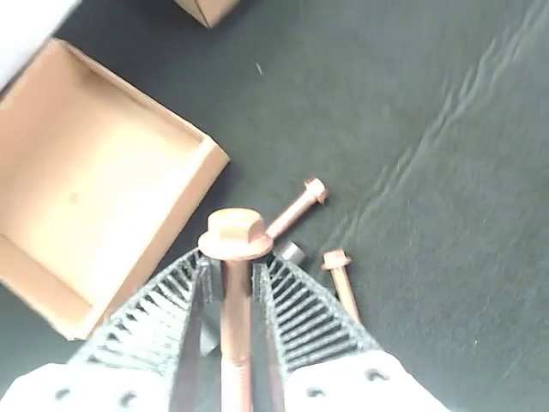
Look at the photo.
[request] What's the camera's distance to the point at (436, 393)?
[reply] 25.3 centimetres
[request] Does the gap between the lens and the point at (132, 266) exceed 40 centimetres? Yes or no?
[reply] No
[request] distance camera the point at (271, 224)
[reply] 28.3 centimetres
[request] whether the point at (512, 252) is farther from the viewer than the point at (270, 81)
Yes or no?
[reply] No
